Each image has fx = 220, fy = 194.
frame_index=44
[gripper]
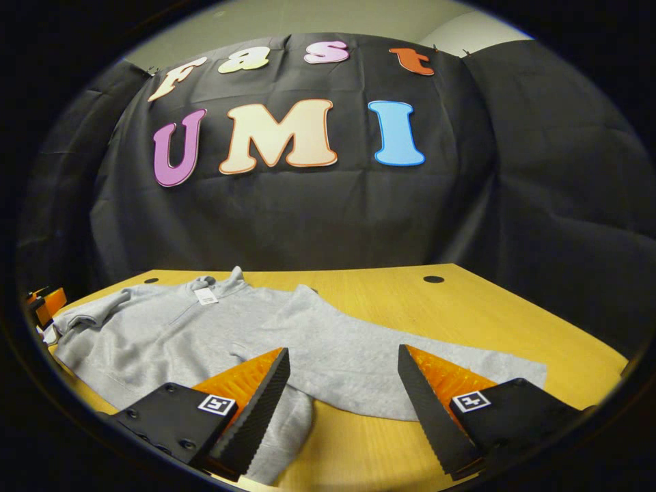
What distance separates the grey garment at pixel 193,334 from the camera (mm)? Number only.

277

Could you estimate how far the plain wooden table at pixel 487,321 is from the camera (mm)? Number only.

297

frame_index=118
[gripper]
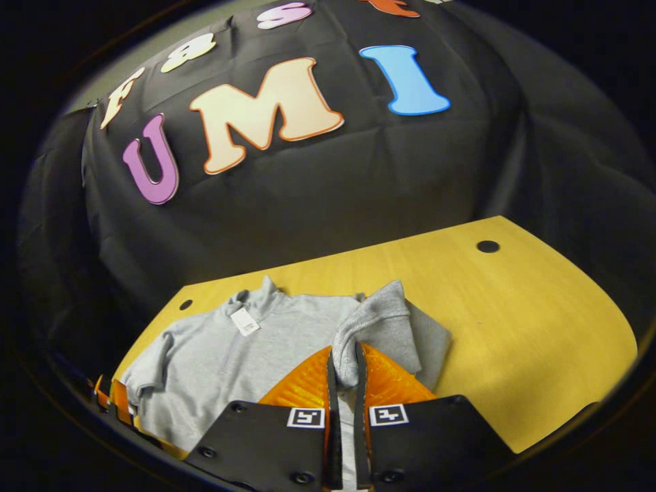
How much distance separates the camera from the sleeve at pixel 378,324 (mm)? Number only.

145

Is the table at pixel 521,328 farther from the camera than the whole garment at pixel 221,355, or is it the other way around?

whole garment

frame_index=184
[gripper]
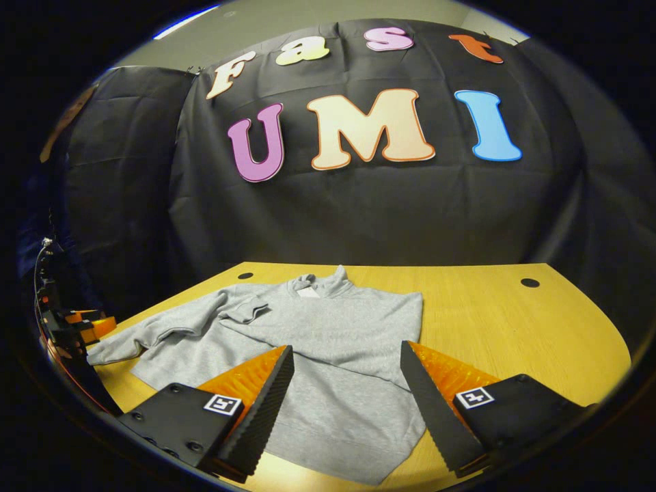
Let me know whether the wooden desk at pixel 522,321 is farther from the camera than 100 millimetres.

Yep.

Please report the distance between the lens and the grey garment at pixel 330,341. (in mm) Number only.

328

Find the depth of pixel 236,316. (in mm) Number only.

420

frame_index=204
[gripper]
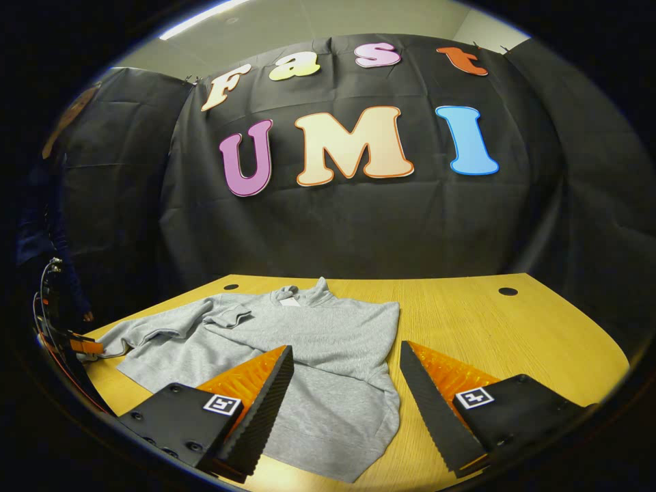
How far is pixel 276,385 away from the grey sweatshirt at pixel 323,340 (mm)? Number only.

276

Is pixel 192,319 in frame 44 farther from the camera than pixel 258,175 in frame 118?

Nope.

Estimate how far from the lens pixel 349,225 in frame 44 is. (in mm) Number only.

660

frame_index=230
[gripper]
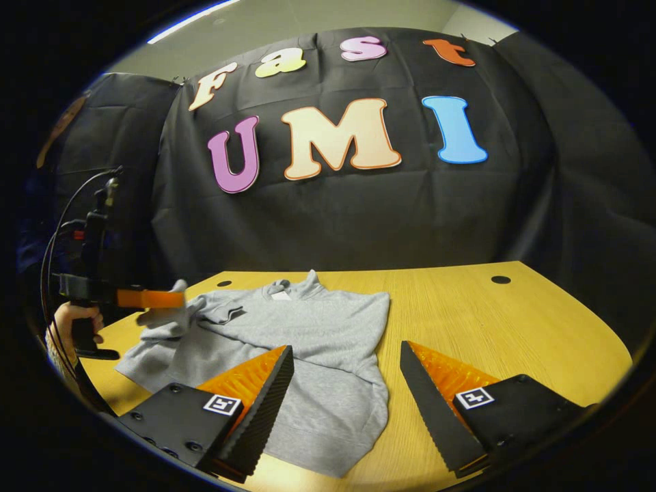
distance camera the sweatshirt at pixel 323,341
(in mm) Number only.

323

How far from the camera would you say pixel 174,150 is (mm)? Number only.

781

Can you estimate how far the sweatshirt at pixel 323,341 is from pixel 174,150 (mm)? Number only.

1138

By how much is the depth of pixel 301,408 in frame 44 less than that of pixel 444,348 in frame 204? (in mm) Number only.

126

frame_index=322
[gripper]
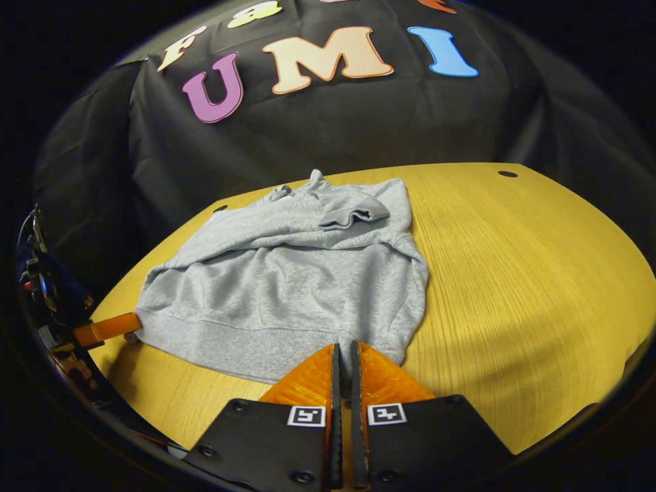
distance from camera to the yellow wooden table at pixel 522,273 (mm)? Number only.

166

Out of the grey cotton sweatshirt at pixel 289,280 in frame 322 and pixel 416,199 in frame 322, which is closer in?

grey cotton sweatshirt at pixel 289,280 in frame 322

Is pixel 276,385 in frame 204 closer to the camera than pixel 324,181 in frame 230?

Yep.

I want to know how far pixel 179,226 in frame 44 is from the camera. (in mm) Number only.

652

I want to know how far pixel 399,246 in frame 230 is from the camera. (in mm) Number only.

657

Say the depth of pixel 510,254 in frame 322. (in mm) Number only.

194

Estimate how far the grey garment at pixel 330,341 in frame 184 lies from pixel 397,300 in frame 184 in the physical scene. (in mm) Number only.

179

